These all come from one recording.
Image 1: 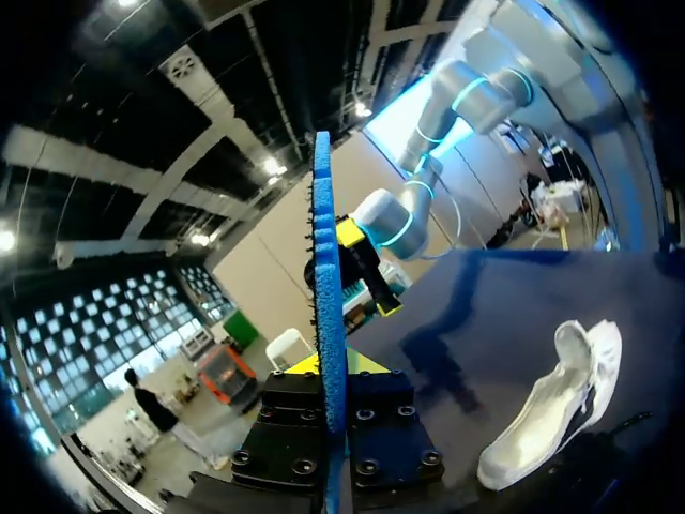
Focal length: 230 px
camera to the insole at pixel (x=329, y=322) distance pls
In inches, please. 2.7
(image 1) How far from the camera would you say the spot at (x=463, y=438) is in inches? 9.9
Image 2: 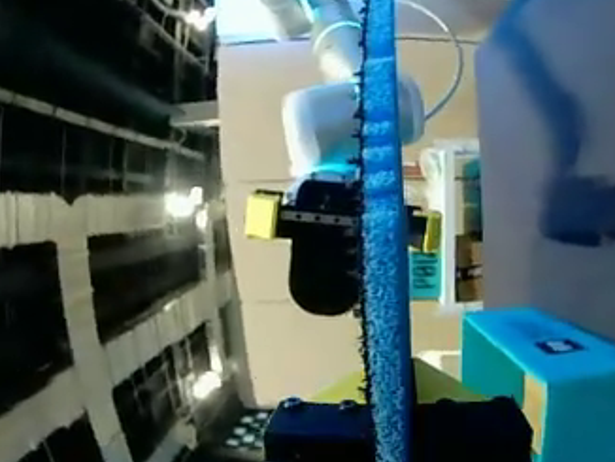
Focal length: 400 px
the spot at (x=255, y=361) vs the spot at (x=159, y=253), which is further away spot at (x=159, y=253)
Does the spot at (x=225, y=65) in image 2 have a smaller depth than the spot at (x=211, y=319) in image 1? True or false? True.
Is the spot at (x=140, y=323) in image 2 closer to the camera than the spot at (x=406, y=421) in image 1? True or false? False.
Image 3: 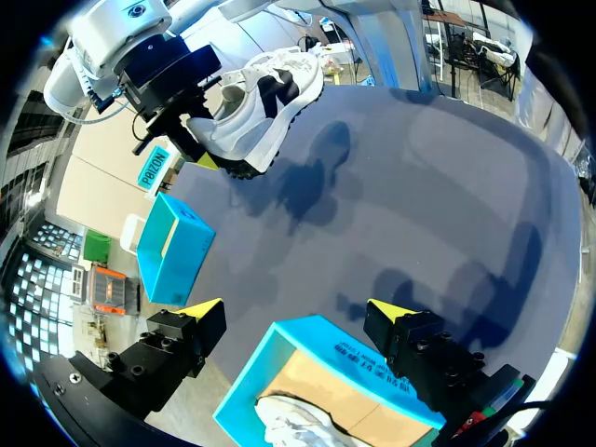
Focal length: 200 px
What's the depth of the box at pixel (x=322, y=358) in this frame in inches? 7.9
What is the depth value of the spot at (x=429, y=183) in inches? 12.6
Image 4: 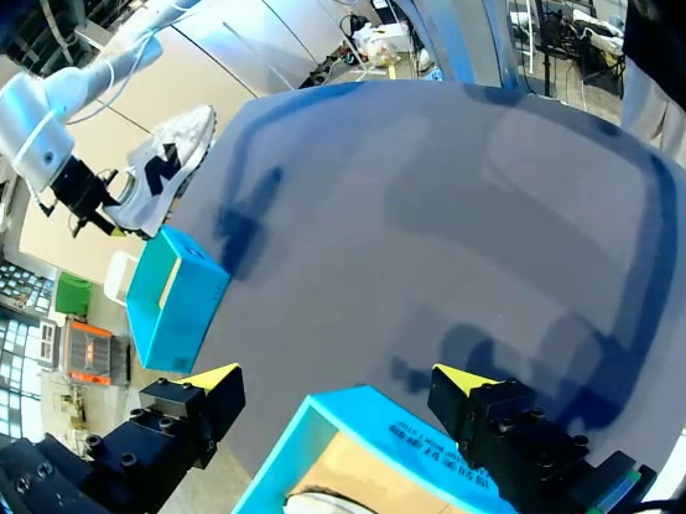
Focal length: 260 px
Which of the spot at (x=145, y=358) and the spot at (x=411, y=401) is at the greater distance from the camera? spot at (x=145, y=358)
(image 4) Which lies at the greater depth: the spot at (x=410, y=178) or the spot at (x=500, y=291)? spot at (x=410, y=178)
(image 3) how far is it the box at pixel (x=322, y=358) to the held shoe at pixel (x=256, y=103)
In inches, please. 13.0
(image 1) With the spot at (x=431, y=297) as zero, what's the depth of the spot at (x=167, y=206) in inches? 144.6
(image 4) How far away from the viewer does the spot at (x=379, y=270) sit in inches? 16.1
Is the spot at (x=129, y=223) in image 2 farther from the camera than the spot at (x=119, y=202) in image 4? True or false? True.
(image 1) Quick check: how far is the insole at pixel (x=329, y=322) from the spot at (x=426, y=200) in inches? 21.2
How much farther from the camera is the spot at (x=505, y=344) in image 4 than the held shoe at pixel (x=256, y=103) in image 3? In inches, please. 2.6
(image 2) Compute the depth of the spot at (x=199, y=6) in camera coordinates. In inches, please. 242.7
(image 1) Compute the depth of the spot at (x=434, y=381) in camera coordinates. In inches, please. 17.1
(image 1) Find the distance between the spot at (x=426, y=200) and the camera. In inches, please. 20.8
